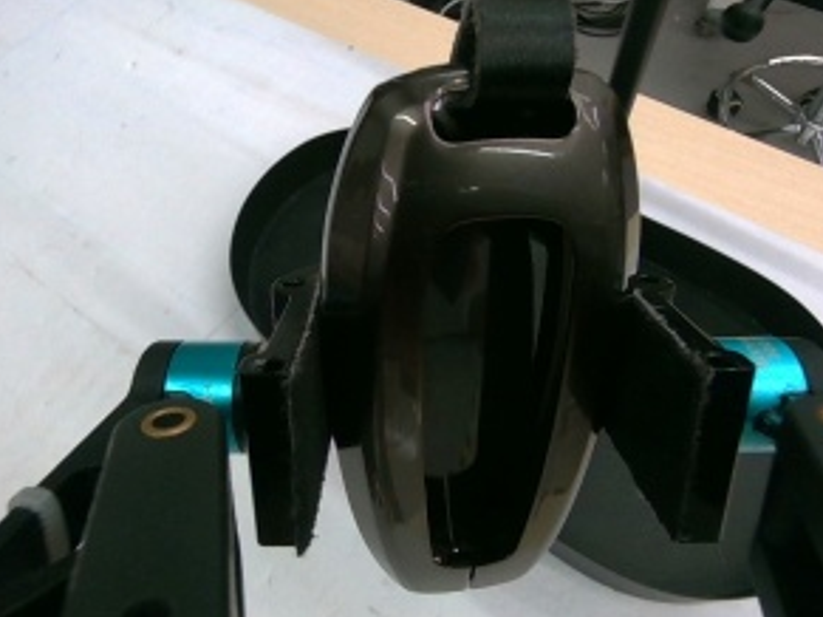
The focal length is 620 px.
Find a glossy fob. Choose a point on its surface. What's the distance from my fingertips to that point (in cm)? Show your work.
Where the fingertips would meet: pixel (449, 323), depth ~ 11.2 cm
Glossy fob: pixel (482, 213), depth ~ 7.8 cm
Ahead = object depth - fingertip depth = 7.8 - 11.2 = -3.4 cm
Right of the fingertips ~ 0.2 cm
Down from the fingertips ~ -1.6 cm
Distance = sqrt(ahead**2 + right**2 + down**2) = sqrt((-3.4)**2 + 0.2**2 + (-1.6)**2) = 3.8 cm
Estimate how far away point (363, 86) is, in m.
0.399
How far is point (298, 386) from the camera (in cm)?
7.5
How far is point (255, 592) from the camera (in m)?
0.249
